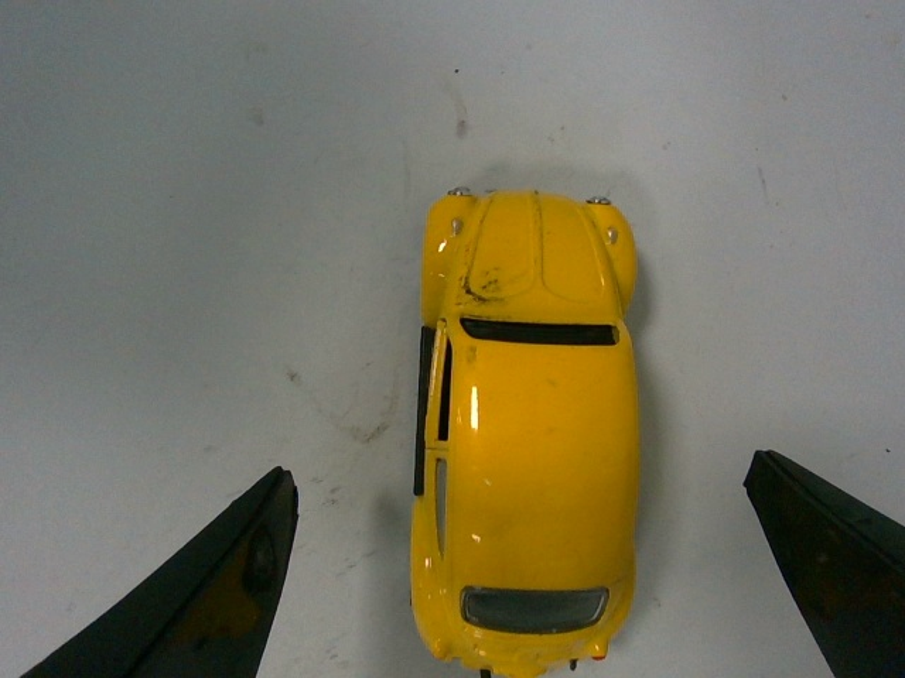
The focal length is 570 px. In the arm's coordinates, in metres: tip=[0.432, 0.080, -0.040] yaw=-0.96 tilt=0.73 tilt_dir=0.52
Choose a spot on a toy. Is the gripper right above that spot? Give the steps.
Toy: at (526, 451)
Where the gripper would land: (497, 471)
Gap right in the picture ≈ 0.004 m
Gap up in the picture ≈ 0.004 m
Picture right, in the arm's axes = (cos(yaw), sin(yaw)) = (cos(-0.96), sin(-0.96)) = (0.574, -0.819)
Picture up, in the arm's axes = (-sin(yaw), cos(yaw)) = (0.819, 0.574)
Move = gap right × picture right + gap up × picture up = 0.004 × (0.574, -0.819) + 0.004 × (0.819, 0.574) = (0.006, -0.001) m
New position = tip + move = (0.432, 0.080) + (0.006, -0.001) = (0.438, 0.079) m
Length of the move = √(0.006² + (-0.001)²) = 0.006 m
Lined up (within 0.02 m)? 0.006 < 0.02, so yes
